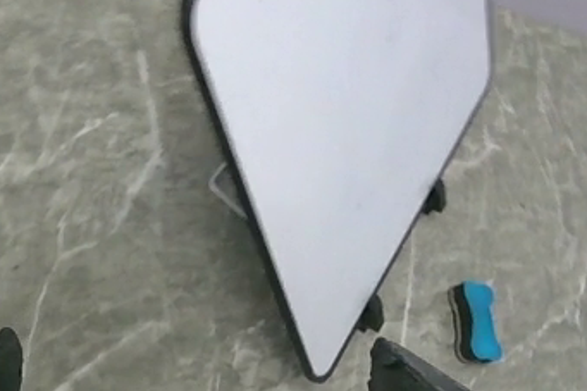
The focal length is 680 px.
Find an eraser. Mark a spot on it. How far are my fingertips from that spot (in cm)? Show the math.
Where the fingertips would meet: at (192, 351), depth ≈ 14.9 cm
Eraser: at (472, 297), depth ≈ 59.6 cm
Ahead = object depth - fingertip depth = 59.6 - 14.9 = 44.7 cm
Right of the fingertips ≈ 23.0 cm
Down from the fingertips ≈ 0.5 cm
Total distance = √(ahead² + right² + down²) = √(44.7² + 23.0² + 0.5²) = 50.3 cm
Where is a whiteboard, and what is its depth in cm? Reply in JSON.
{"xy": [338, 21], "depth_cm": 41.1}
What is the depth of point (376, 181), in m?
0.50
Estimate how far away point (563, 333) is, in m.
0.67
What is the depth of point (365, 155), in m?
0.48
